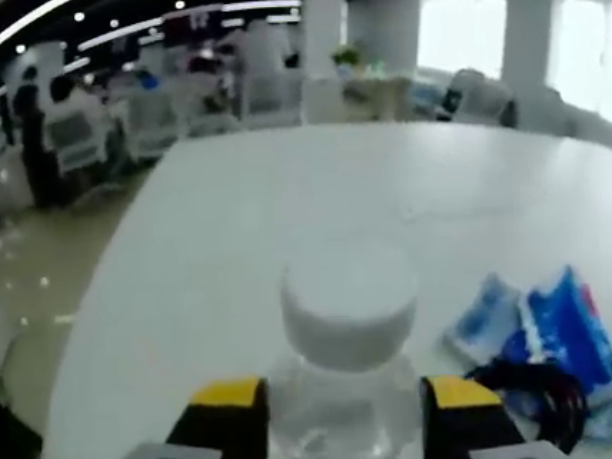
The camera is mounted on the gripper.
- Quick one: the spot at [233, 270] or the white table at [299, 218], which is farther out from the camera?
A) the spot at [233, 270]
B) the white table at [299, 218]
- B
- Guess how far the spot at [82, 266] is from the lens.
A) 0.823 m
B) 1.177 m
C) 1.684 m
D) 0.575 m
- C
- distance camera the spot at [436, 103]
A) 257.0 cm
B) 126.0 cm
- A
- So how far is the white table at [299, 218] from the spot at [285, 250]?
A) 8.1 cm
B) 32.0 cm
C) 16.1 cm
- A
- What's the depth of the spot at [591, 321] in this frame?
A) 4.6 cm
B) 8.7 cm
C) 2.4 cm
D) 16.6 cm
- D
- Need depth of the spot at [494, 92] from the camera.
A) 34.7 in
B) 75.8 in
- B
